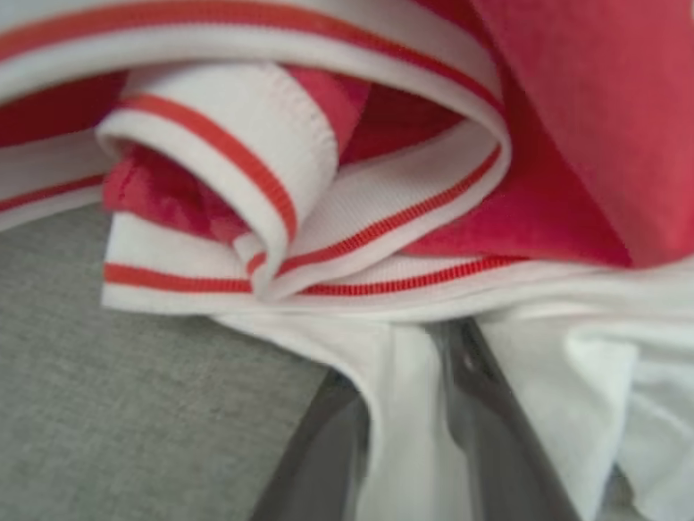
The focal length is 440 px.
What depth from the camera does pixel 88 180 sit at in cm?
11.4

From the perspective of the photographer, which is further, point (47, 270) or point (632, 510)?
point (47, 270)

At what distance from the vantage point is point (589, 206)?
0.075m

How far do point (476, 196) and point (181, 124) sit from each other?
0.053 metres

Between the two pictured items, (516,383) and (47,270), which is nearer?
(516,383)

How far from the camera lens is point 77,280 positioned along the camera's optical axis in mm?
104

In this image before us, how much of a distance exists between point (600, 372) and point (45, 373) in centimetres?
10.9

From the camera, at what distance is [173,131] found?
0.066 metres

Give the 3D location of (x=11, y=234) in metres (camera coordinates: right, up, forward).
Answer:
(-0.077, 0.006, 0.109)

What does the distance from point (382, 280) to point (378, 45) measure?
1.66 inches

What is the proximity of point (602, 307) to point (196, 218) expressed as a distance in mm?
77

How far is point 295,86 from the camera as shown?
0.070 m

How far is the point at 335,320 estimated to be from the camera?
89mm

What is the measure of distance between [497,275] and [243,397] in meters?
0.058

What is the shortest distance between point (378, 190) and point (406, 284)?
0.020 metres

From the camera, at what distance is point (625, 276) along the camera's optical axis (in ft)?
0.252

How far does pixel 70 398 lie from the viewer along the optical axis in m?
0.093

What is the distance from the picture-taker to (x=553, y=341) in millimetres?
79

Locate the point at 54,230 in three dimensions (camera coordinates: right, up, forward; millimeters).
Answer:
(-68, 7, 110)

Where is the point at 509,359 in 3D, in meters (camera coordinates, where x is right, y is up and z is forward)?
(0.032, -0.020, 0.084)
